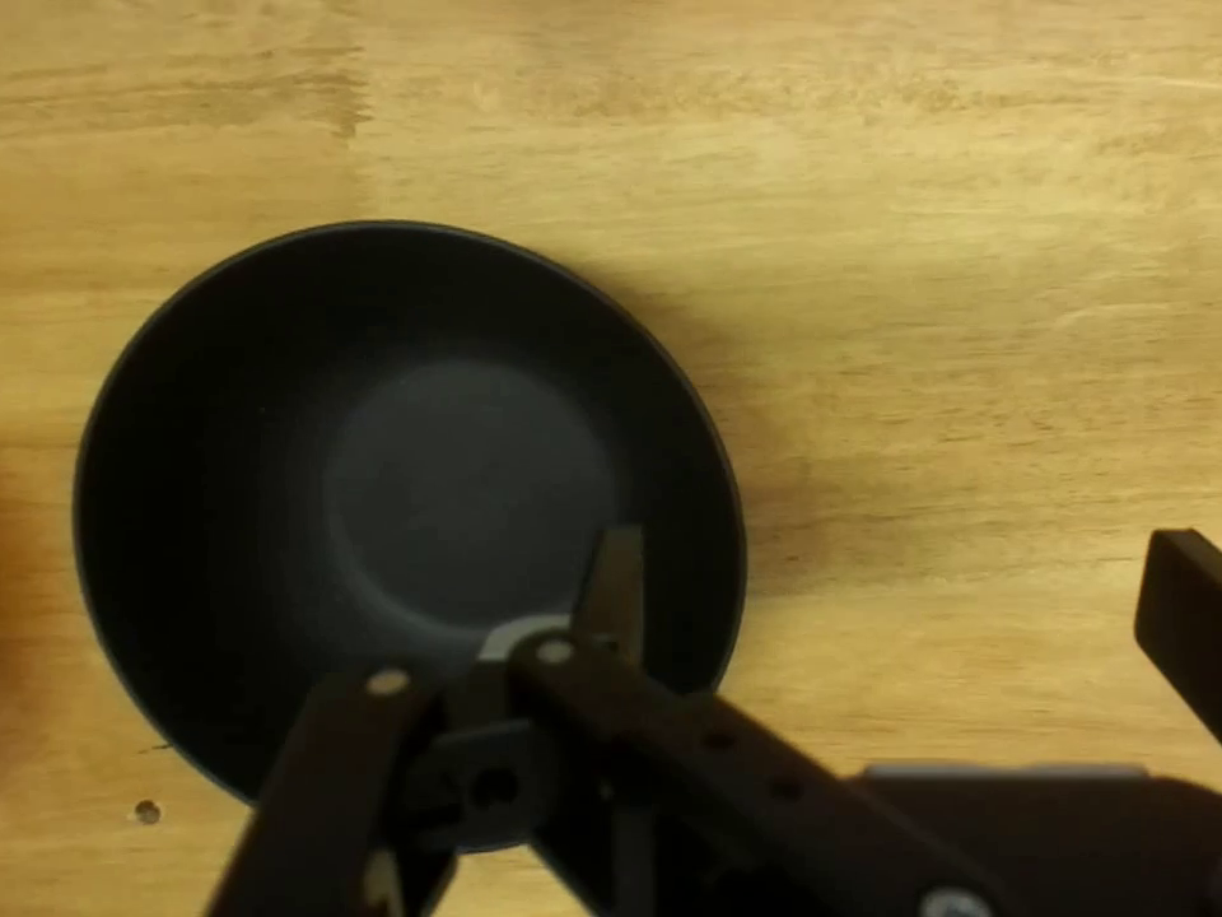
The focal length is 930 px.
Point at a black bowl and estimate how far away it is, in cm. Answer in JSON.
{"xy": [392, 412], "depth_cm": 29.6}
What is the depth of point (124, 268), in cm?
28.7
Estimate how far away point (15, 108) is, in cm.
27.6
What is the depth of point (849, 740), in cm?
32.7
